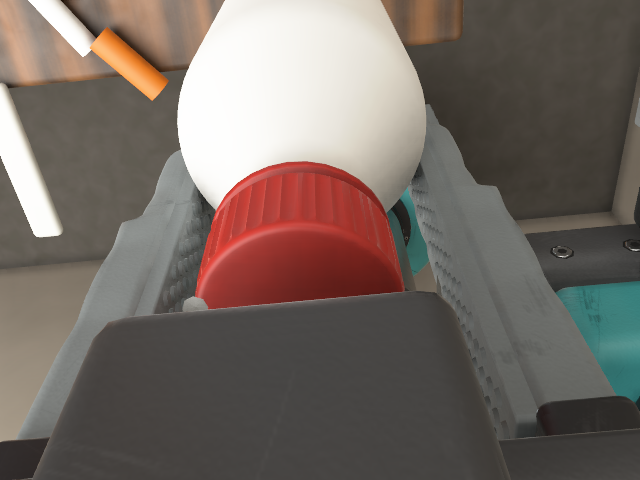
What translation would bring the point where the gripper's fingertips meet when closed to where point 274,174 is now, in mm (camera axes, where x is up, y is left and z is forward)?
(-11, 4, -76)

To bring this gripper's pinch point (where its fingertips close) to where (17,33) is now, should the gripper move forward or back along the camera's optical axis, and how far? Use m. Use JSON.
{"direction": "forward", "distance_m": 0.343}

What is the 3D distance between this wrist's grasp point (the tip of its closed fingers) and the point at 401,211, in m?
0.85

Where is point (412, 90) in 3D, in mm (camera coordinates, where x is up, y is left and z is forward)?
(32, -20, 127)

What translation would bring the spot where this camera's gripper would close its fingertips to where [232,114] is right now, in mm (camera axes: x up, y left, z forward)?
(2, 14, -55)

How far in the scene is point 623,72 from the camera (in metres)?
1.29

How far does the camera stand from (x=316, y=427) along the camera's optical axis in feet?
0.13

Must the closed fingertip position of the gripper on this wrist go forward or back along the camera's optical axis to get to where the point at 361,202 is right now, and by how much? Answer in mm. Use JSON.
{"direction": "back", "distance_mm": 81}

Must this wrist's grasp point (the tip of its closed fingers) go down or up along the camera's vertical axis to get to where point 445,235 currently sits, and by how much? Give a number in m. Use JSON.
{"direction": "down", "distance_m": 0.020}

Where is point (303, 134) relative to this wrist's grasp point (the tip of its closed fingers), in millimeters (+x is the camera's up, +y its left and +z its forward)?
(-3, 0, -64)

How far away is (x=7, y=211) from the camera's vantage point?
4.762 feet

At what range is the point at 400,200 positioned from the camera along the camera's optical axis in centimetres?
99.2

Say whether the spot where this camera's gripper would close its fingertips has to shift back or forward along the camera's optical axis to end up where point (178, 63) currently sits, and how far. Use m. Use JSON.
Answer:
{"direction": "forward", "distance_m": 0.360}

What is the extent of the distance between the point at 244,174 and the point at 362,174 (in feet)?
0.07

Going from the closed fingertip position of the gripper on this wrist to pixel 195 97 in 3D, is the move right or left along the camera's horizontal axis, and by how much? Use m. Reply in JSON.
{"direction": "left", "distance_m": 0.023}

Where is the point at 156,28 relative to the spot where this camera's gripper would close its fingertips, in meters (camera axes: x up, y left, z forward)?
(0.159, 0.137, 0.343)

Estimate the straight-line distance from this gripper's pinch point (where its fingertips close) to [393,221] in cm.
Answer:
79.4

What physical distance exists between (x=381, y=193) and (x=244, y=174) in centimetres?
2.7

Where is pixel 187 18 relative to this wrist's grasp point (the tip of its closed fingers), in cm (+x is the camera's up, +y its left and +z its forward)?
(16.6, 10.9, 33.9)

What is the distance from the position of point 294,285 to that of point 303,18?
63 mm
